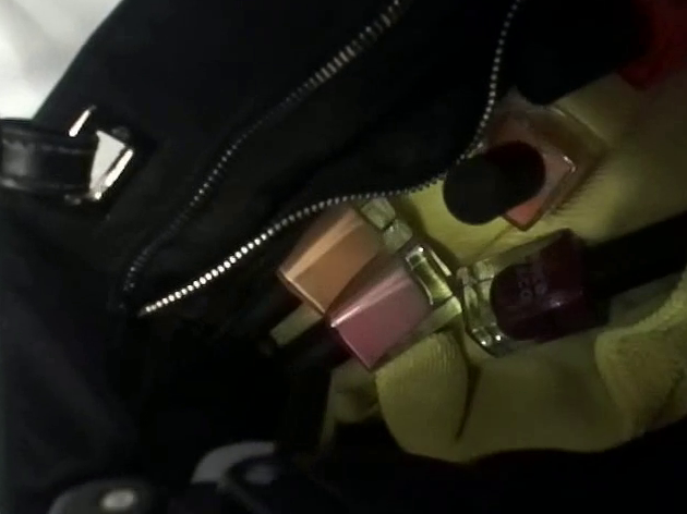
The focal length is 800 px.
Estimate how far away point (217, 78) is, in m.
0.18
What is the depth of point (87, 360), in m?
0.20
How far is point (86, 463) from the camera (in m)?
0.19
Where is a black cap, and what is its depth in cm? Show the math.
Position in the image: (494, 180)
Endpoints: (446, 206), (542, 158)
Span in pixels = sqrt((542 - 446)^2 + (206 - 158)^2) = 107 px
Physical span: about 3.2 cm
Distance from the camera = focal length * physical span / span in pixels = 800 * 3.2 / 107 = 23.9 cm
